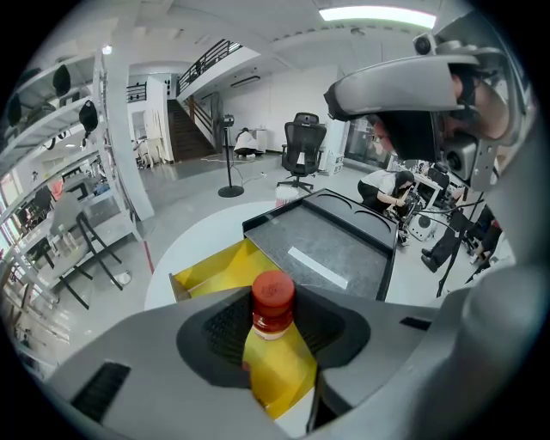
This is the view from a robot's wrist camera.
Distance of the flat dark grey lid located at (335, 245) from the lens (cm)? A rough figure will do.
About 19 centimetres

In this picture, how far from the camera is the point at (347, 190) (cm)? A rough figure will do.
About 260 centimetres

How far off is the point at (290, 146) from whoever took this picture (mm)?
About 1632 millimetres

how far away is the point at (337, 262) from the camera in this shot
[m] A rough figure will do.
About 0.17 metres

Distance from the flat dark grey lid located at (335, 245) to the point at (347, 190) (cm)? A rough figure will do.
About 292 centimetres

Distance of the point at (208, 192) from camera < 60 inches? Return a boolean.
False

